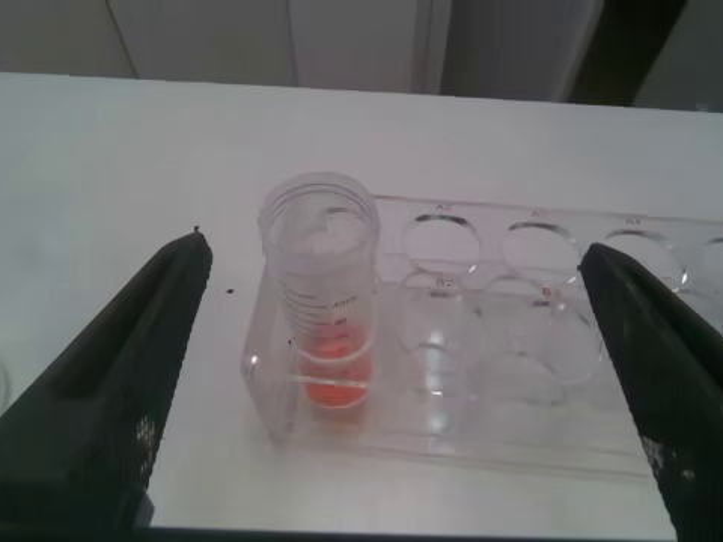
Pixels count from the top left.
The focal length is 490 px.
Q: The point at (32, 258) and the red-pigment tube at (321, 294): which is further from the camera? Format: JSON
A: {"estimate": "point at (32, 258)"}
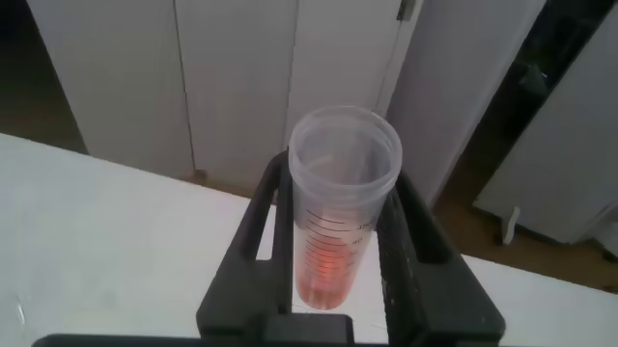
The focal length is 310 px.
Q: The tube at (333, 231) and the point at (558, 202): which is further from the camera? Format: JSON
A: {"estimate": "point at (558, 202)"}
